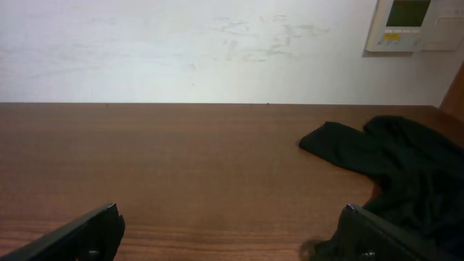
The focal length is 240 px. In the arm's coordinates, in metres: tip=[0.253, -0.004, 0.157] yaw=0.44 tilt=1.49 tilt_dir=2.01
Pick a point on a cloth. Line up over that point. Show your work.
Cloth: pixel (407, 168)
Spot straight below the gripper: below the image
Gap right in the image ≈ 0.282 m
Gap up in the image ≈ 0.231 m
Image right, in the arm's axes = (cos(yaw), sin(yaw)) = (cos(0.44), sin(0.44)) = (0.905, 0.426)
Image up, in the arm's axes = (-sin(yaw), cos(yaw)) = (-0.426, 0.905)
Move = gap right · image right + gap up · image up = 0.282 · (0.905, 0.426) + 0.231 · (-0.426, 0.905) = (0.157, 0.329) m
New position = tip + move = (0.253, -0.004) + (0.157, 0.329) = (0.410, 0.325) m
Distance to move = √(0.157² + 0.329²) = 0.365 m
Lined up to begin with (within 0.02 m)? 0.365 ≥ 0.02, so no
